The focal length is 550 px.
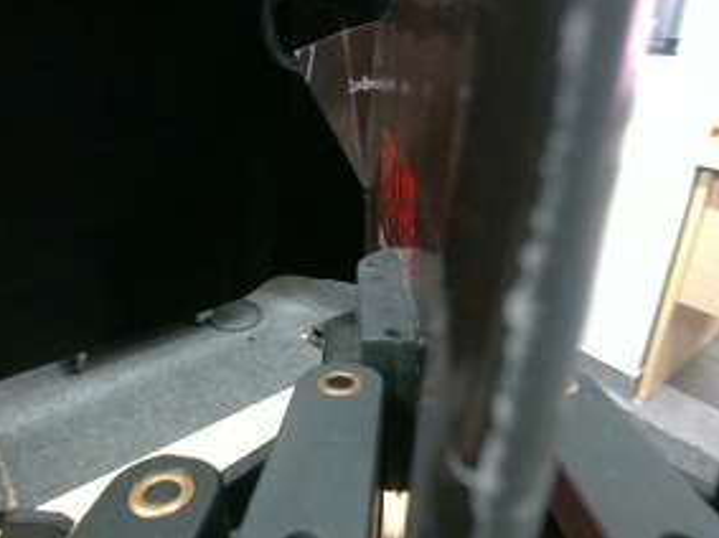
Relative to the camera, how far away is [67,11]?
3.548 feet

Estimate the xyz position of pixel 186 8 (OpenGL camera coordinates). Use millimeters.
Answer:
(-389, 588, -1234)

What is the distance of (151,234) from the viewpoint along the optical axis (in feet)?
4.700

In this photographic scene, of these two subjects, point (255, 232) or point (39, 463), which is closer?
point (39, 463)

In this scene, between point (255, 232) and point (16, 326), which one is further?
point (255, 232)

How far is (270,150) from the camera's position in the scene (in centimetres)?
156.6

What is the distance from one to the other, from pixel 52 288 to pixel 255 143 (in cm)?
62.7

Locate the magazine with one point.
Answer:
[466,209]

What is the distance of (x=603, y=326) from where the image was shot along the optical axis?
1.507m

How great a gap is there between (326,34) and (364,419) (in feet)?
5.116

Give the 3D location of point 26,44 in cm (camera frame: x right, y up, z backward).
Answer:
(-64.5, 43.6, -106.2)

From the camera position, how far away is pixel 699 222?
1278mm

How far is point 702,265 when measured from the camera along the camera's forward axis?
1.296 metres

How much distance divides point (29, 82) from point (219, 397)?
87.7cm

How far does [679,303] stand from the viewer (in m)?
1.356

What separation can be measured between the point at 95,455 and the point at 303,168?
3.038ft

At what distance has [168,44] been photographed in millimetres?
1245

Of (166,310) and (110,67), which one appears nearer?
(110,67)
